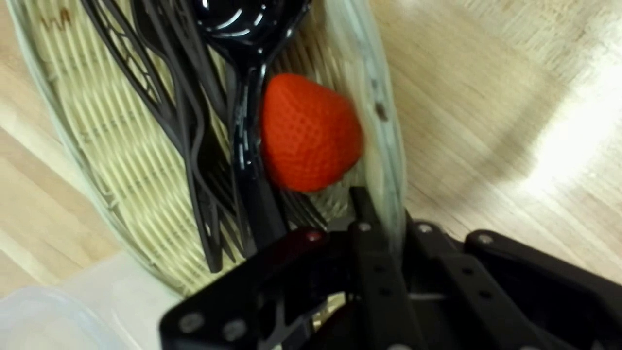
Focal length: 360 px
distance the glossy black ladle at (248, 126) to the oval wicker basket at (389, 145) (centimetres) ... 6.5
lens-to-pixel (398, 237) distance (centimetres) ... 13.8
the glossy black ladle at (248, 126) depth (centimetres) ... 15.7
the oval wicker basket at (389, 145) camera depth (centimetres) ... 12.5
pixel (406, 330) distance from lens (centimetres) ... 7.2
